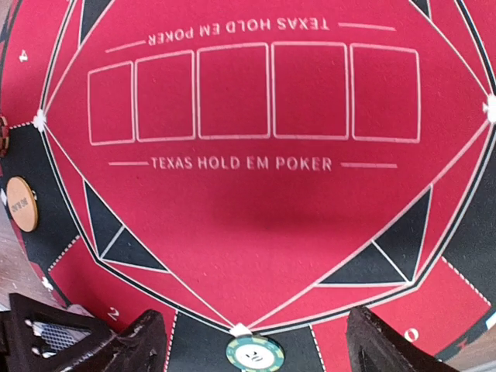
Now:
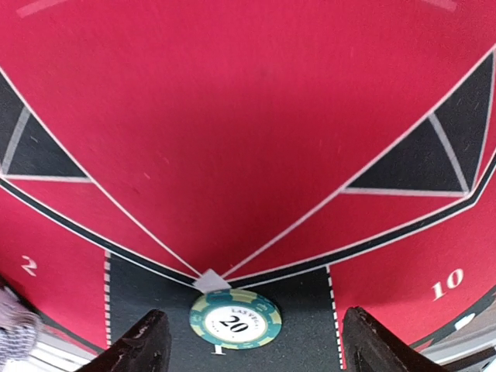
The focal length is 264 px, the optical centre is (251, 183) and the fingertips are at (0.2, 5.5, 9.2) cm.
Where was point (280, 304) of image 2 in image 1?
[282, 346]
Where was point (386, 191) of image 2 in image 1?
[344, 285]
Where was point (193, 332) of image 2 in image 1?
[228, 360]
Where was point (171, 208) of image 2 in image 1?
[218, 290]
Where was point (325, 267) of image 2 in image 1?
[309, 326]
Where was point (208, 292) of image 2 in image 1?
[238, 336]
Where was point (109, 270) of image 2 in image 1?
[176, 320]
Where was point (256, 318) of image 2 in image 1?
[268, 353]
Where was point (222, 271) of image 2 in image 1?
[247, 324]
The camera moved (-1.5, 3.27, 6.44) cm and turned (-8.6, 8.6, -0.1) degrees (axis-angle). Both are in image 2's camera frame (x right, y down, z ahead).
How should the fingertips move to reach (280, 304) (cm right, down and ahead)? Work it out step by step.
Match in image 1: (282, 346)
Lens distortion: too large to triangulate
Estimated depth ≈ 10.0 cm
Right of the camera ≈ 1.2 cm
Down from the camera ≈ 5.0 cm
From the fingertips = (right, down, depth) - fingertips = (1.2, 5.0, 10.0) - (0.2, 5.5, 9.2) = (1.0, -0.5, 0.8) cm
If I closed now, would that point be between the fingertips? maybe
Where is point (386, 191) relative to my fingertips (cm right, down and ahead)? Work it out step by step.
Match in image 1: (344, 285)
Lens distortion: large, but it has little effect on this depth
With the camera's turn undone = (344, 285) rotated by (8.6, -8.6, 0.1) degrees = (298, 239)
Shift in x = 298 - 386 = -88 px
Pixels from centre = 298 - 251 = 47 px
Depth = (focal length · move right - pixels from centre · move ahead) / shift = (264 · (-1.5) - 47 · 6.44) / (-88) = (-396 - 302.68) / (-88) = -698.68 / (-88) = 7.9 cm
Right of the camera ≈ 4.4 cm
Down from the camera ≈ 0.2 cm
From the fingertips = (right, down, depth) - fingertips = (4.4, 0.2, 7.9) - (0.2, 5.5, 9.2) = (4.2, -5.3, -1.3) cm
If I closed now, would that point be between the fingertips? no
